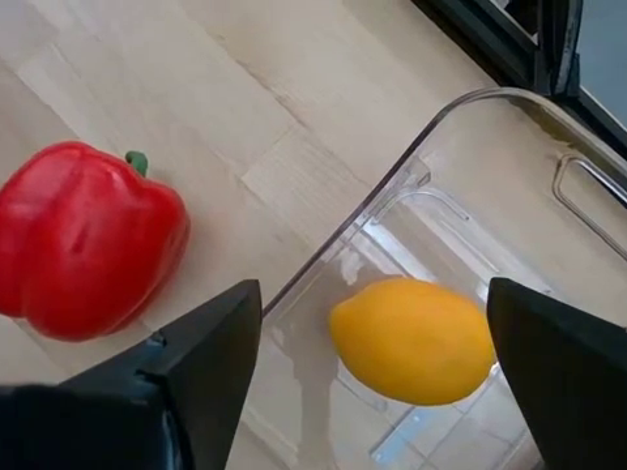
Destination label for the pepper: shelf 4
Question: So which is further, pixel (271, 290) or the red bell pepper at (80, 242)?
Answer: pixel (271, 290)

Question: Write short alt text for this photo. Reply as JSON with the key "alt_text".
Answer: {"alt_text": "A yellow lemon in a clear plastic bin between dark gripper fingers, with a red bell pepper beside the bin"}

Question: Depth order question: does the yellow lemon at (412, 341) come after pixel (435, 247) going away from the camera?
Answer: nope

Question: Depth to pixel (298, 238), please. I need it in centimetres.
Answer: 23.9 cm

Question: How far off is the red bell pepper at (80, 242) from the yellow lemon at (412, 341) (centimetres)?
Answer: 14.1 cm

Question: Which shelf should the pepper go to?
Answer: The pepper should go to shelf 4.

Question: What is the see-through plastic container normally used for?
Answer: Holding or storing items

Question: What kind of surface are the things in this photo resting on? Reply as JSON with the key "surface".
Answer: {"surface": "light wooden surface"}

